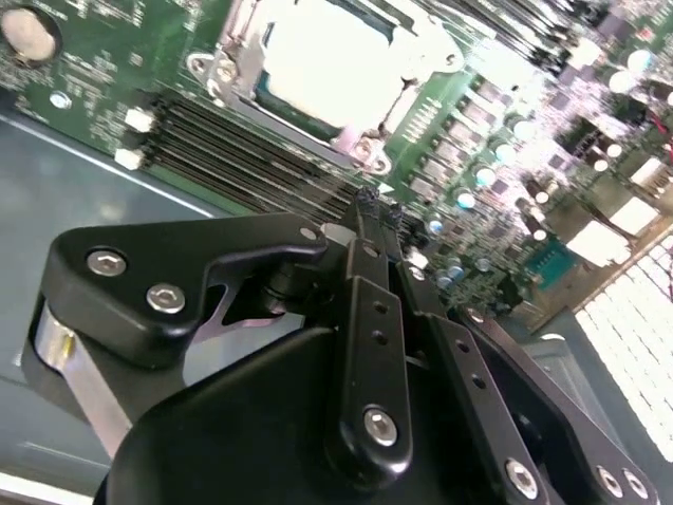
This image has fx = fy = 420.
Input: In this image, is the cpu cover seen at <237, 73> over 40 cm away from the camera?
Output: No.
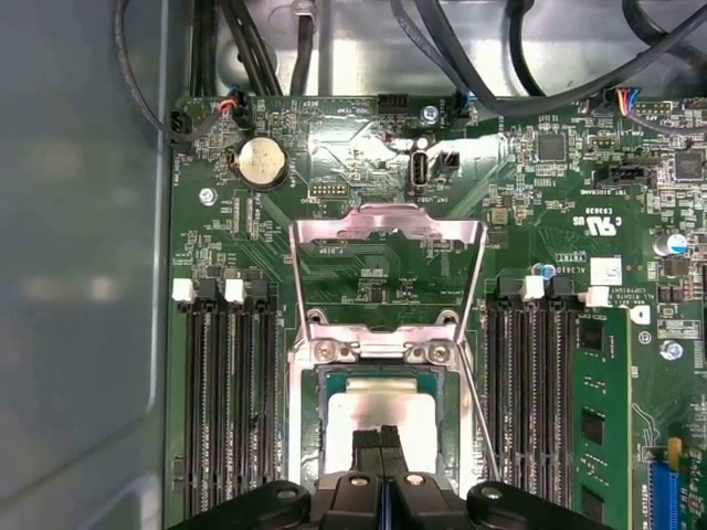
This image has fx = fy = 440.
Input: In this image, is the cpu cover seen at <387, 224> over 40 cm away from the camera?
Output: No.
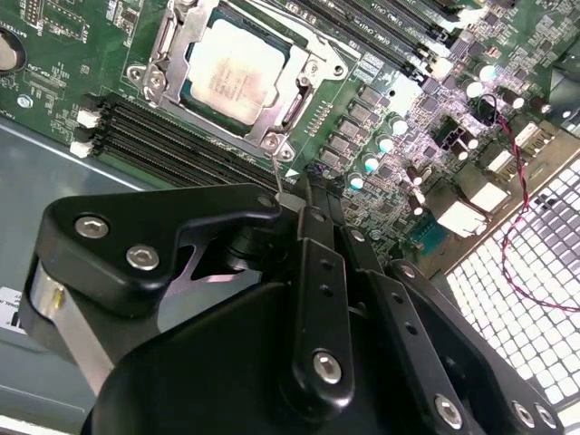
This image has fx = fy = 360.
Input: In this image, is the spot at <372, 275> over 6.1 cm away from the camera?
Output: Yes.
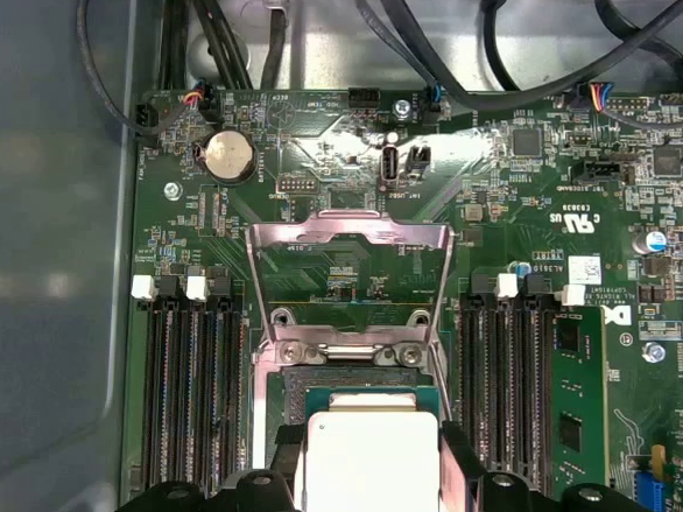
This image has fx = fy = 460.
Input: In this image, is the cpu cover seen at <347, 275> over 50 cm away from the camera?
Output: No.
